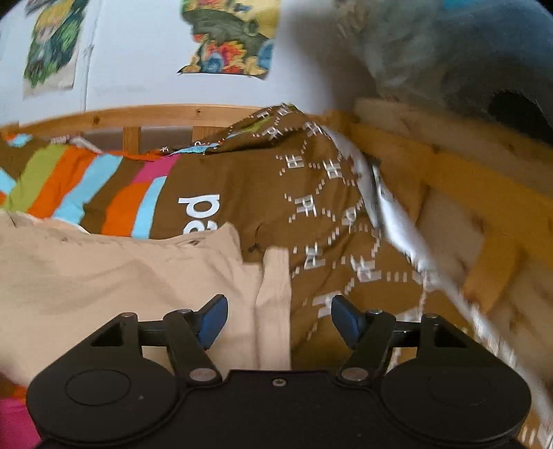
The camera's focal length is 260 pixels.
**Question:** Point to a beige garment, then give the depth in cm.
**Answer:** 114,276, 21.1cm

